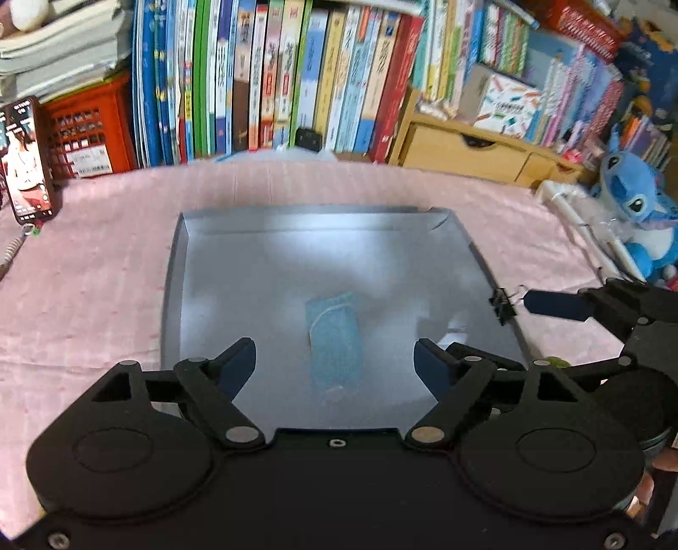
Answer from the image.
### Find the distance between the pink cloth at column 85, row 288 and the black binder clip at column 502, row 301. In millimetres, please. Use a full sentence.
A string stretched from the pink cloth at column 85, row 288 to the black binder clip at column 502, row 301 would measure 390 millimetres.

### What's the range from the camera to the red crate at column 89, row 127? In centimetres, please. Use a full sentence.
Relative to the camera, the red crate at column 89, row 127 sits at a depth of 26.6 centimetres.

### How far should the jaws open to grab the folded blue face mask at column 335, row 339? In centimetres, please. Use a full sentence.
The width of the folded blue face mask at column 335, row 339 is 4.1 centimetres.

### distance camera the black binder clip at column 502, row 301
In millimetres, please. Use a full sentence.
From the lens, the black binder clip at column 502, row 301 is about 266 millimetres away.

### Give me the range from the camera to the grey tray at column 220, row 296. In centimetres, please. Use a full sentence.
The grey tray at column 220, row 296 has a depth from the camera of 25.2 centimetres.

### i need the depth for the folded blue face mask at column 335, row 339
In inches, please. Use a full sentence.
From where the picture was taken, the folded blue face mask at column 335, row 339 is about 9.7 inches away.

